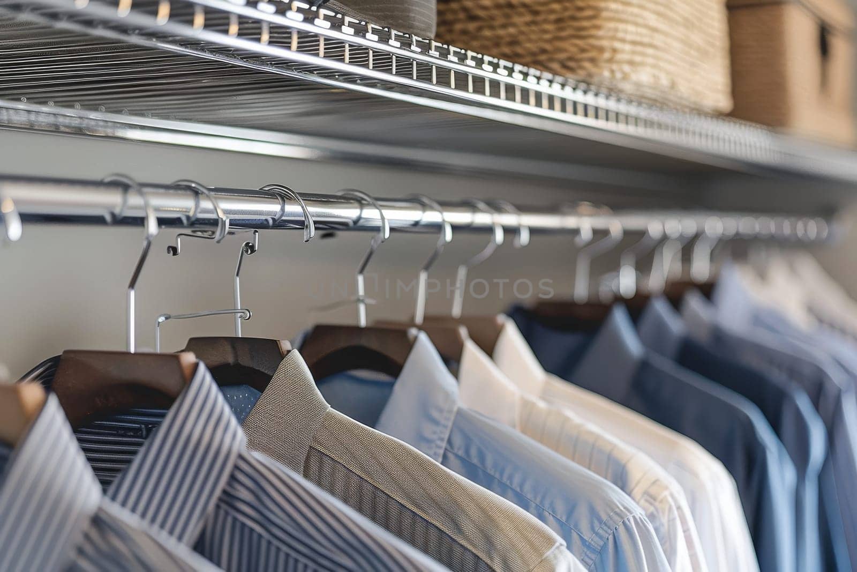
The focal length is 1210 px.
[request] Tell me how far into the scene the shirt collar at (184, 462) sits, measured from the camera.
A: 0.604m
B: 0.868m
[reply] A
